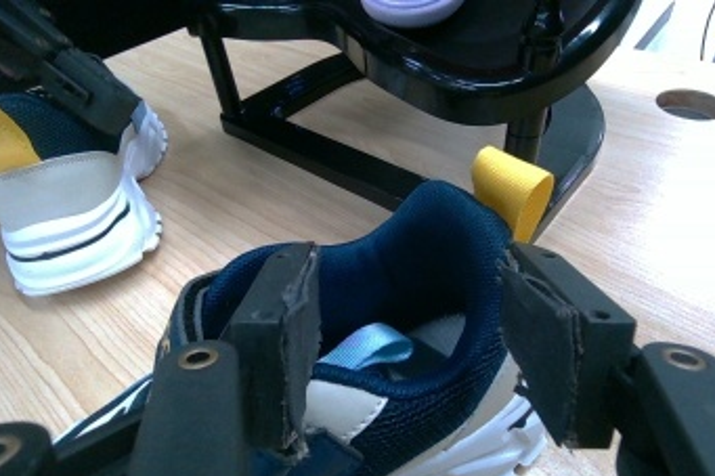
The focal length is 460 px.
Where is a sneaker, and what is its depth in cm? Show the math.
Position in the image: (53, 172)
Edges: (34, 93), (113, 273)
Size in pixels = √((113 − 34)² + (273 − 93)²) = 197 px
Real size ≈ 10.3 cm
Depth = focal length × real size ÷ size in pixels = 460 × 10.3 ÷ 197 = 24.1 cm
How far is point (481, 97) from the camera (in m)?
0.188
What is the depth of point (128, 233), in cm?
26.4
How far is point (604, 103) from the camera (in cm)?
36.0
